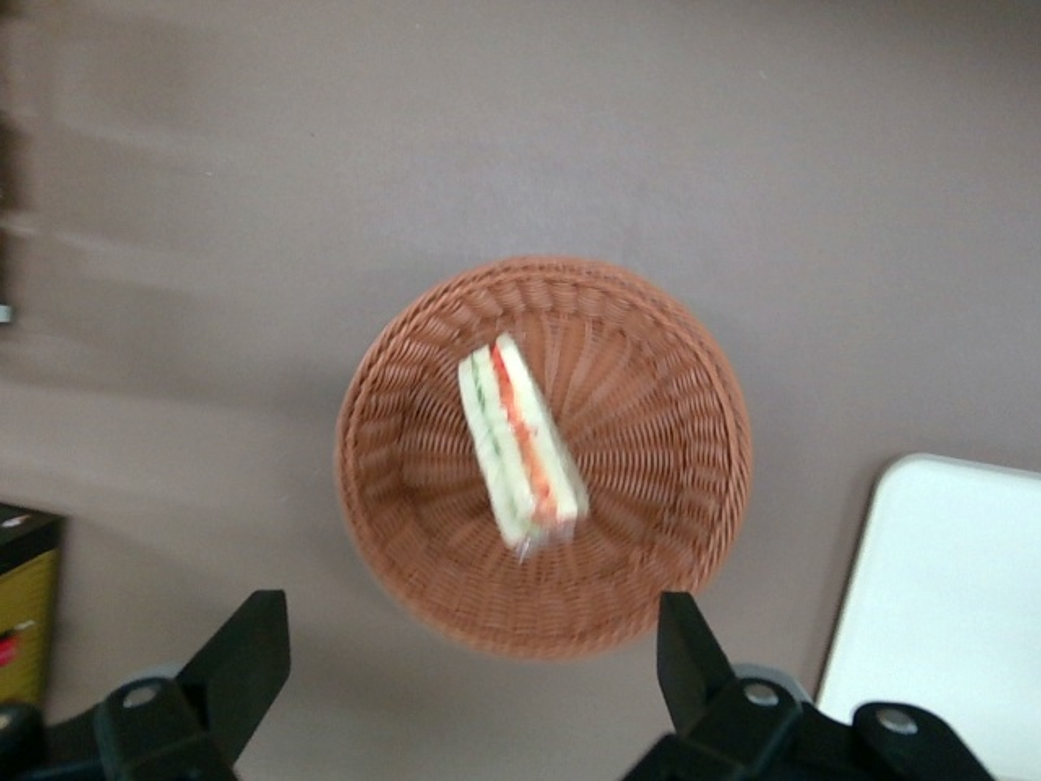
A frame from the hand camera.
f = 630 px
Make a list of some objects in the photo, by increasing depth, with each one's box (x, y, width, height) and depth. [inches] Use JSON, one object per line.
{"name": "wrapped sandwich", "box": [459, 335, 130, 223], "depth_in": 14.8}
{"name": "brown wicker basket", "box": [335, 257, 416, 402], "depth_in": 18.8}
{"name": "white tray", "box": [818, 456, 223, 325], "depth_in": 20.3}

